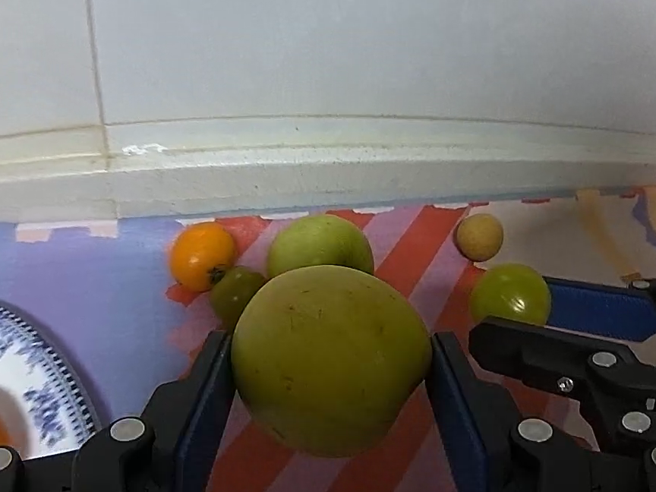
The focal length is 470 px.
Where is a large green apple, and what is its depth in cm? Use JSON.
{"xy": [326, 361], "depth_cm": 9.7}
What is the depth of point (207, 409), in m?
0.089
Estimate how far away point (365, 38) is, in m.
0.224
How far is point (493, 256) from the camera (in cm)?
27.0
